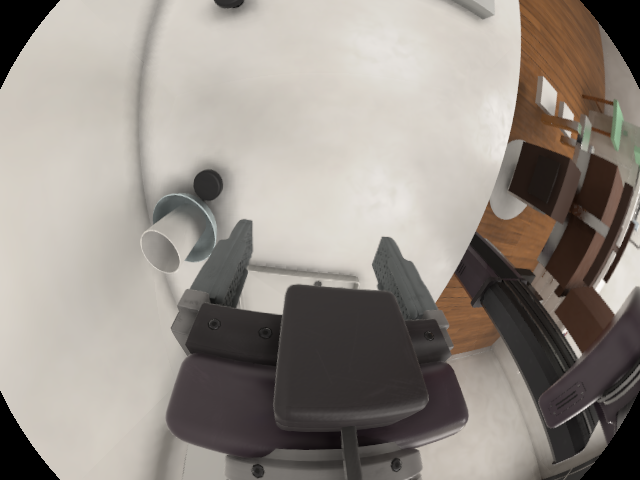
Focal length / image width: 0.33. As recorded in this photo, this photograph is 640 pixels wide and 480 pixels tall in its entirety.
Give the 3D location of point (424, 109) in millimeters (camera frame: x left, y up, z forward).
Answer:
(-158, 198, 254)

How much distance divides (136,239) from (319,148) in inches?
14.57

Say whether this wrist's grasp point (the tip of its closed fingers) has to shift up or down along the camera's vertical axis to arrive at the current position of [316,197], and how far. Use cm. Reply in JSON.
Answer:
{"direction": "up", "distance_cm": 7.0}

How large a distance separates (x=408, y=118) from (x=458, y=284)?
78.13 inches

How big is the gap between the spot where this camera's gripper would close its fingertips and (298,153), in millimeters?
188

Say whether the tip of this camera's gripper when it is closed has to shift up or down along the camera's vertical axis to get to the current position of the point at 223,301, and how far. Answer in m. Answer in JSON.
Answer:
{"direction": "down", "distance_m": 0.027}

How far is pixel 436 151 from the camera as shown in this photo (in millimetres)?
288

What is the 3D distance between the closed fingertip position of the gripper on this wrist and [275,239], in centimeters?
22.3

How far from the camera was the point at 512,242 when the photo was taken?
4.890 ft

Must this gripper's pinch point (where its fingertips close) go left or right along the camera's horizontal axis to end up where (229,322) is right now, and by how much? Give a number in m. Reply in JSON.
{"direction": "left", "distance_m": 0.028}

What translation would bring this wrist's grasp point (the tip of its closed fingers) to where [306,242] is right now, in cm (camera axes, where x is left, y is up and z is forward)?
(2.1, -0.1, 21.4)

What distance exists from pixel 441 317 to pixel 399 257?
52 millimetres

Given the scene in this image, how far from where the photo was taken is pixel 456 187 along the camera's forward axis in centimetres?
32.0

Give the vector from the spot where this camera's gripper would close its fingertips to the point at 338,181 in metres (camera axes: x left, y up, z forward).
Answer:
(-0.031, 0.092, 0.158)

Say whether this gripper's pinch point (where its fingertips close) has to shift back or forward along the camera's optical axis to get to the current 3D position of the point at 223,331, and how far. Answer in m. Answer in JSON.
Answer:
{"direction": "back", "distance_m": 0.098}

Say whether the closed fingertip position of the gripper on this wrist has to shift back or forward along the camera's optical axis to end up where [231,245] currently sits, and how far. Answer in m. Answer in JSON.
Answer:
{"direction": "back", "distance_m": 0.043}

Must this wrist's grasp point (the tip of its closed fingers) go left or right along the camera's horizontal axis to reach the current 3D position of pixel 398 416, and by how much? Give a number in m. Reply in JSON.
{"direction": "right", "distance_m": 0.019}

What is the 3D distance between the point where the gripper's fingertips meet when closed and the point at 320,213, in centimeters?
19.2

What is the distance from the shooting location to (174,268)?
10.60 inches

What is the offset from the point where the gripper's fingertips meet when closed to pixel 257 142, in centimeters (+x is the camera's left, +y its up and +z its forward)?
(8.9, 14.6, 12.2)
